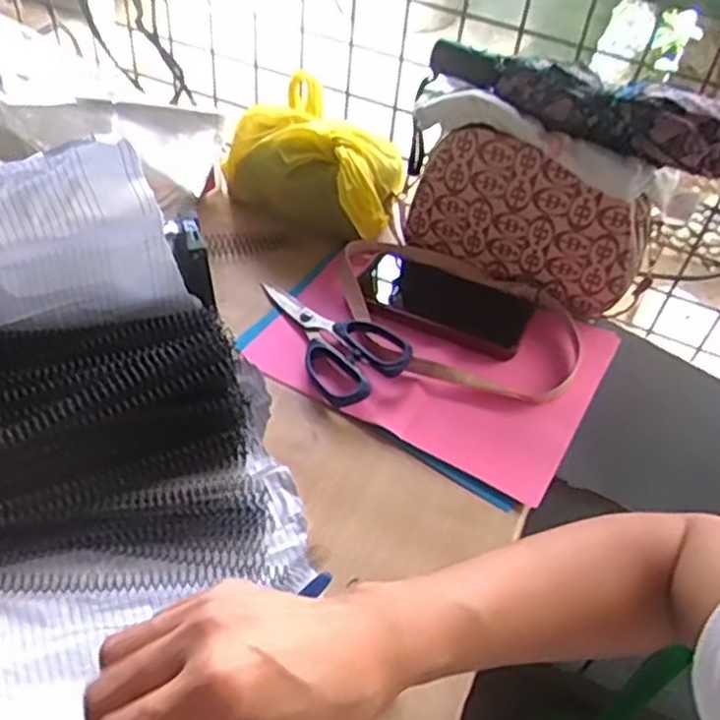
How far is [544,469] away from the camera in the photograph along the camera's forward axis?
62.0 cm

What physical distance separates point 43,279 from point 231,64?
402 mm

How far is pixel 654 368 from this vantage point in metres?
0.801

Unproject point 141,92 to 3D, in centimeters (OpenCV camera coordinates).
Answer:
(-26.9, -32.8, 89.5)

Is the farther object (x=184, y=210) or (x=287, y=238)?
(x=287, y=238)

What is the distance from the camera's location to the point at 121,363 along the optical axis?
544 millimetres

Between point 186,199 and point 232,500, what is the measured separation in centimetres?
29.8

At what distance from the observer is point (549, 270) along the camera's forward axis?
702 millimetres

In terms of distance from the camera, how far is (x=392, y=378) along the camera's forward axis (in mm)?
626

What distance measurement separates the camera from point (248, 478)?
547 millimetres

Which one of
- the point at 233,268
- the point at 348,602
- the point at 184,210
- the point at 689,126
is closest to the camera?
the point at 348,602

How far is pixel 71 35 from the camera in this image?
2.864ft

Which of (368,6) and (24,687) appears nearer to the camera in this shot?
(24,687)

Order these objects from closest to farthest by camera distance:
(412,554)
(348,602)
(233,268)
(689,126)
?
1. (348,602)
2. (412,554)
3. (689,126)
4. (233,268)

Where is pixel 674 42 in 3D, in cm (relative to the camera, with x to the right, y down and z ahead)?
(107.8, -108.8, 249.8)

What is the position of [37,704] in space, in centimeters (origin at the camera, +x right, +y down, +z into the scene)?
(-18.4, 19.7, 41.5)

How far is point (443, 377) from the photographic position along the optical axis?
24.81 inches

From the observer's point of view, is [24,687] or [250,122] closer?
[24,687]

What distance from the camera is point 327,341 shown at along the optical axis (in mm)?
642

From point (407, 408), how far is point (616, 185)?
0.262 m

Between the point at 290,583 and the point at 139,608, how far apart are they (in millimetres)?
99

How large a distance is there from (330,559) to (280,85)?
1.792 ft

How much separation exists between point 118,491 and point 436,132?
44.3 cm
